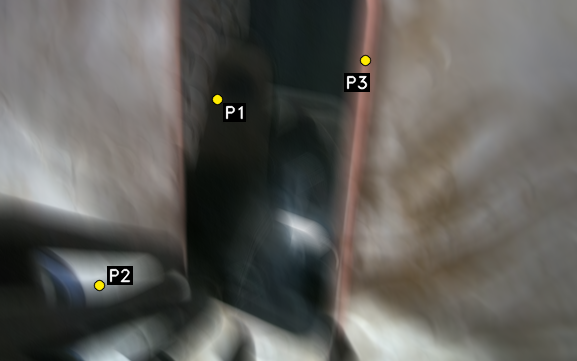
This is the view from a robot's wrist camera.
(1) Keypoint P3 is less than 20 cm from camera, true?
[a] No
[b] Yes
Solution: b
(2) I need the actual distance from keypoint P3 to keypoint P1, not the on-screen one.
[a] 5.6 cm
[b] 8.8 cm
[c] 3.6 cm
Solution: a
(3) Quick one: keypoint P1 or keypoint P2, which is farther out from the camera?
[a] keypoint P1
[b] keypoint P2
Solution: b
